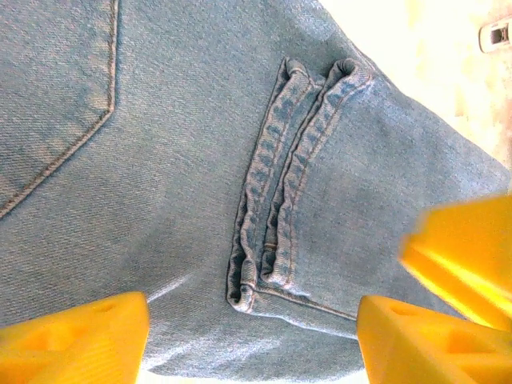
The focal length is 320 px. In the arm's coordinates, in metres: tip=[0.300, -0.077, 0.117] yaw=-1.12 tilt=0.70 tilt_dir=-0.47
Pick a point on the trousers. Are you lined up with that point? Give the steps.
Trousers: at (160, 199)
Where the gripper would land, going straight down: (162, 252)
Error right in the picture: about -0.001 m
Error up in the picture: about 0.028 m
Picture right, in the arm's axes = (cos(yaw), sin(yaw)) = (cos(-1.12), sin(-1.12)) = (0.436, -0.900)
Picture up, in the arm's axes = (-sin(yaw), cos(yaw)) = (0.900, 0.436)
Move = error right * picture right + error up * picture up = -0.001 * (0.436, -0.900) + 0.028 * (0.900, 0.436) = (0.025, 0.013) m
Goal = tip + move = (0.300, -0.077) + (0.025, 0.013) = (0.325, -0.064) m
Length of the move = sqrt(0.025^2 + 0.013^2) = 0.028 m
Lined up (within 0.02 m)? 0.028 >= 0.02, so no
